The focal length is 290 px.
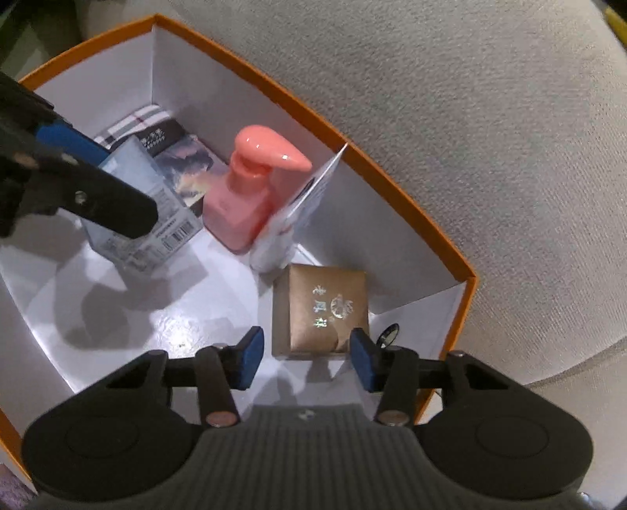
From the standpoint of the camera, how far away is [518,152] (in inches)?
5.07

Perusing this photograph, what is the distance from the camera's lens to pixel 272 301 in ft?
0.756

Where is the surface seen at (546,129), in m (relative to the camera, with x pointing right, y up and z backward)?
(0.130, 0.077, -0.111)

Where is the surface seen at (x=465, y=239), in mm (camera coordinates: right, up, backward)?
(105, 19, -182)

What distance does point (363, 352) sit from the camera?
106 mm

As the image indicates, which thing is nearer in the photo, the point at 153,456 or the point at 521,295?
the point at 153,456

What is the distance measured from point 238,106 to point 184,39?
0.270 feet

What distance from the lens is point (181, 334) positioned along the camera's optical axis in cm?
20.0

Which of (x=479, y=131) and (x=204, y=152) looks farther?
(x=204, y=152)

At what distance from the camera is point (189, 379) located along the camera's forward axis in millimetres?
82

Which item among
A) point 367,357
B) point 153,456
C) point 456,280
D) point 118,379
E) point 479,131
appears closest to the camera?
point 153,456

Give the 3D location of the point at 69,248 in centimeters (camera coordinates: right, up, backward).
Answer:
(-20.2, 1.5, -17.8)

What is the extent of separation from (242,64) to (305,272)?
0.501 feet

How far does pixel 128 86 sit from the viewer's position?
0.595ft

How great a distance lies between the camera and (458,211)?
0.572ft

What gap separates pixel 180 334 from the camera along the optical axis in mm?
199

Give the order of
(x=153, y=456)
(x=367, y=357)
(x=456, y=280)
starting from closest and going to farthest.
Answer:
(x=153, y=456), (x=367, y=357), (x=456, y=280)

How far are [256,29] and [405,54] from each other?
0.364 ft

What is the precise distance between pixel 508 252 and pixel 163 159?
28.1 centimetres

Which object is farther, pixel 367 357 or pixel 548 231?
pixel 548 231

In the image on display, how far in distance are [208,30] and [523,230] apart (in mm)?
284

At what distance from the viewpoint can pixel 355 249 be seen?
0.218m

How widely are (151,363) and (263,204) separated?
136 mm
